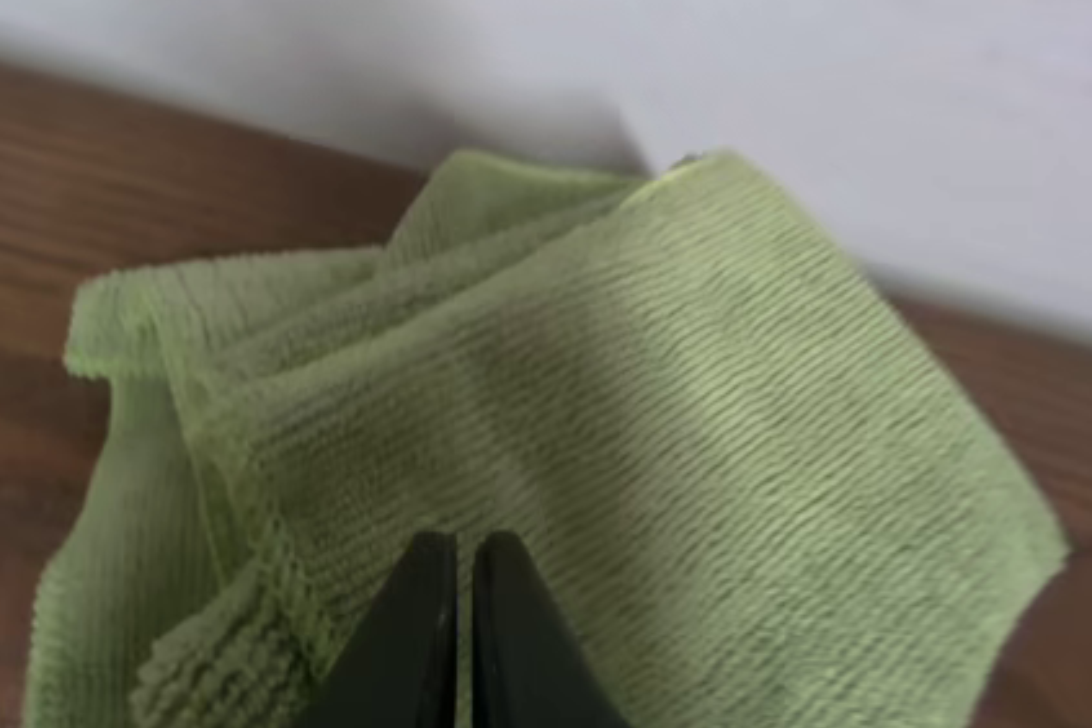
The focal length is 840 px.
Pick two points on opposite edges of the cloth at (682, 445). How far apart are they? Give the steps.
Actual span ≈ 17.9 cm
Edge pixels: (104, 445), (1002, 445)
Apparent span = 1002 - 104 = 898 px
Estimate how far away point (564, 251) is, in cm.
15.6
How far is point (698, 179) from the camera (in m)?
0.176
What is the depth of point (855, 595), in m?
0.140
